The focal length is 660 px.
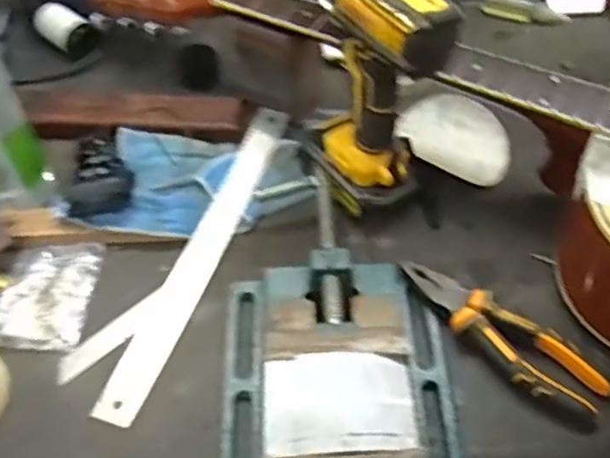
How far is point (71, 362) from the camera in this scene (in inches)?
20.27

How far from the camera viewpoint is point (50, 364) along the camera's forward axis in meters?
0.51

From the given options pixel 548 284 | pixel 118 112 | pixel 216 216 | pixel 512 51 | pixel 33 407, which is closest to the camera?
pixel 33 407

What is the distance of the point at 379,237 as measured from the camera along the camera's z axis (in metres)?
0.58

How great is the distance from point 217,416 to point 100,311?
0.14 metres

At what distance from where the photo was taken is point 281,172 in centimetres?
62.9

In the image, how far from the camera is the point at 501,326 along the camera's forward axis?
506 mm

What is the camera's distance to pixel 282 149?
2.097 ft

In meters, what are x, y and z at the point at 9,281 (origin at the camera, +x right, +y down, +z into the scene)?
(-0.238, 0.042, 0.552)

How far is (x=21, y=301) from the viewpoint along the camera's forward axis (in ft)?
1.78

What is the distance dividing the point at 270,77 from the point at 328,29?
0.10 metres

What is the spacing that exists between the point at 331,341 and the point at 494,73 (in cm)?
27.9

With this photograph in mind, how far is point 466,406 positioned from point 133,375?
249 mm

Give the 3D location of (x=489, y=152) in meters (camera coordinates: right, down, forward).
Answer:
(0.182, -0.076, 0.641)

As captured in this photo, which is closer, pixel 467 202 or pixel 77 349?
pixel 77 349

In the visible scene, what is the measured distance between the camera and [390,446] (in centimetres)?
41.7

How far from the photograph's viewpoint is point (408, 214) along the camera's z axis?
0.60m

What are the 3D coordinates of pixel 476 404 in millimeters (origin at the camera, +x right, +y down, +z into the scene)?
(126, 129, 485)

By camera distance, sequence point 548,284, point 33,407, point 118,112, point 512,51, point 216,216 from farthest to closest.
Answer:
1. point 512,51
2. point 118,112
3. point 216,216
4. point 548,284
5. point 33,407

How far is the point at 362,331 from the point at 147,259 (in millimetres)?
214

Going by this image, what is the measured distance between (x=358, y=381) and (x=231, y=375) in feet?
0.36

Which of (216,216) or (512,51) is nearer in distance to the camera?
(216,216)

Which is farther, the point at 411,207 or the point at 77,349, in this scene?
the point at 411,207
